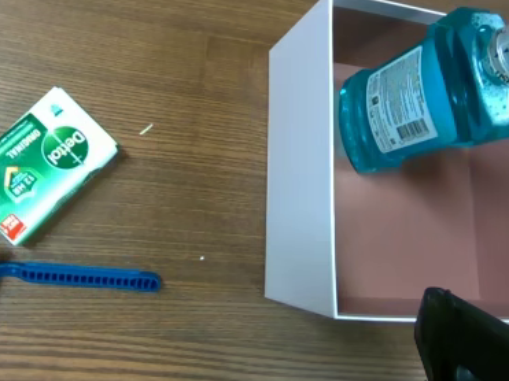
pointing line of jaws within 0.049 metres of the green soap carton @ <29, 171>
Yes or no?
No.
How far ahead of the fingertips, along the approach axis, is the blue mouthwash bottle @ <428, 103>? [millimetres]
176
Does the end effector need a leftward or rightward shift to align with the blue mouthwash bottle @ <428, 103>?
right
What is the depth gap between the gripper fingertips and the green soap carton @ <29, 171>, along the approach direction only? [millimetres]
162
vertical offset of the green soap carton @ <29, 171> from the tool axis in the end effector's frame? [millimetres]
down 55
